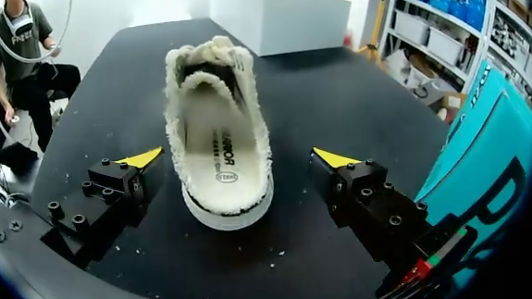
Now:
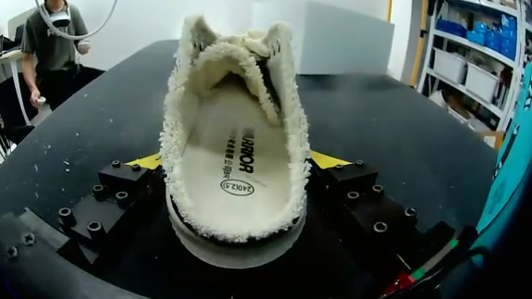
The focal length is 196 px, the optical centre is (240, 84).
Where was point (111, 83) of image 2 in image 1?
[93, 93]
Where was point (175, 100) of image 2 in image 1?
[174, 130]
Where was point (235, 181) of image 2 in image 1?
[224, 173]
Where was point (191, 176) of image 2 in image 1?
[198, 177]
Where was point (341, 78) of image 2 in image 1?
[299, 56]
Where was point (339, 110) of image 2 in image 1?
[296, 93]
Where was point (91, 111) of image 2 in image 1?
[87, 128]
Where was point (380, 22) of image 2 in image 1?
[338, 1]
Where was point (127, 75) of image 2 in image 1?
[104, 80]
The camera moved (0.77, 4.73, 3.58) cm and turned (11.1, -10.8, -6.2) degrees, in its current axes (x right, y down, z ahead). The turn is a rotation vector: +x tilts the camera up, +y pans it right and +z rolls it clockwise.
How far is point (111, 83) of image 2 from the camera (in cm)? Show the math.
Same point in image 1: (93, 93)
Lens distortion: too large to triangulate
Estimated depth ≈ 27.2 cm
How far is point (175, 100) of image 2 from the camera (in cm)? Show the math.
Same point in image 1: (174, 130)
Lens distortion: small
With the camera's turn undone = (174, 130) rotated by (-11.1, 10.8, 6.2) degrees = (204, 163)
Parallax in y = 163 − 100 = 63 px
Pixels from centre = 163 − 84 = 79 px
Depth = (focal length × move down − pixels from centre × move ahead) / parallax = (196 × 4.73 − 79 × 3.58) / 63 = (927.08 − 282.82) / 63 = 644.26 / 63 = 10.2 cm
